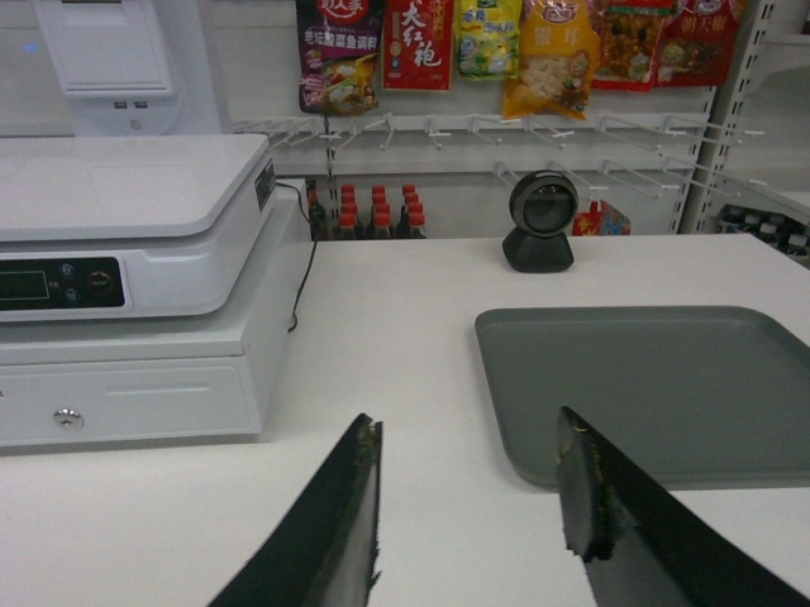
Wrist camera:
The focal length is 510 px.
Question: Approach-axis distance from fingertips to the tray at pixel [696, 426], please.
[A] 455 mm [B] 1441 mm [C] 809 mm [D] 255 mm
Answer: [D] 255 mm

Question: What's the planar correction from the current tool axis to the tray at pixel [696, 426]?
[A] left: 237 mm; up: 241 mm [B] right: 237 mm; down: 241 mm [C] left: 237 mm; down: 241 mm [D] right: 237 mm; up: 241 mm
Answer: [B] right: 237 mm; down: 241 mm

